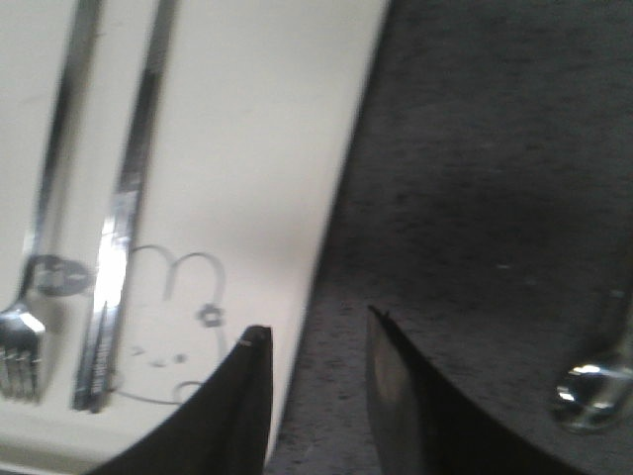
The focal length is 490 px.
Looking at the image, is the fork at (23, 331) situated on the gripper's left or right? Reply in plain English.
Relative to the end effector, the fork at (23, 331) falls on the left.
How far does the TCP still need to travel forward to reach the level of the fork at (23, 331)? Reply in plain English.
The along-axis distance from the fingertips to the fork at (23, 331) works out to 8.3 centimeters.
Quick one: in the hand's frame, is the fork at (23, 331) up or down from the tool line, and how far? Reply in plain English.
In the end effector's frame, the vertical correction needed to align with the fork at (23, 331) is 4.5 centimeters down.
